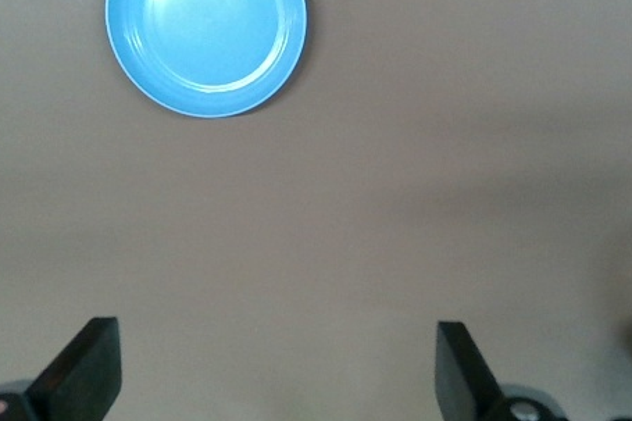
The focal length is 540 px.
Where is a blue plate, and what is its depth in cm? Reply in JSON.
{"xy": [206, 14], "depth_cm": 54.8}
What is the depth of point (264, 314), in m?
0.633
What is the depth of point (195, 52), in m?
0.556
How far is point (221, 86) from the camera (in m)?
0.562
